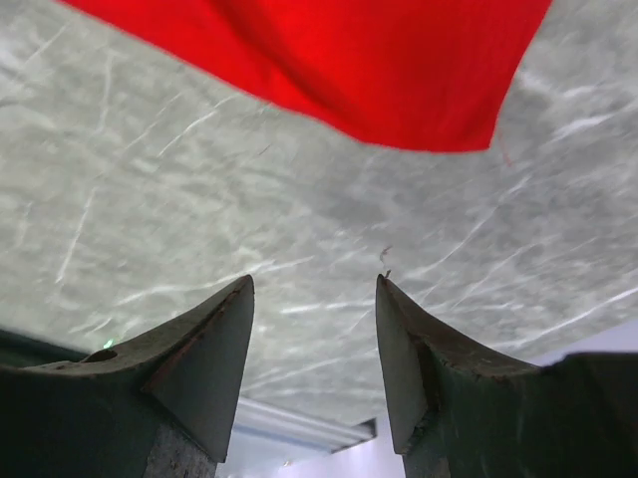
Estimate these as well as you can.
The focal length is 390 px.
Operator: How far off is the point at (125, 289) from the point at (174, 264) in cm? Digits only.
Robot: 4.3
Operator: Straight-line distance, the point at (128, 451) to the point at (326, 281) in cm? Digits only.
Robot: 16.9
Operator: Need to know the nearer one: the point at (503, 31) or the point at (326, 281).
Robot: point at (503, 31)
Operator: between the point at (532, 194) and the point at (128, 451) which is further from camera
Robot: point at (532, 194)
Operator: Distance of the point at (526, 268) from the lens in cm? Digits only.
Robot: 22.1
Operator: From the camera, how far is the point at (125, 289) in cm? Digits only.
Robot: 23.1
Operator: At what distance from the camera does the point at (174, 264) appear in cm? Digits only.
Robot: 21.5
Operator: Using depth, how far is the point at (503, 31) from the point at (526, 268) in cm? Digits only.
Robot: 13.8
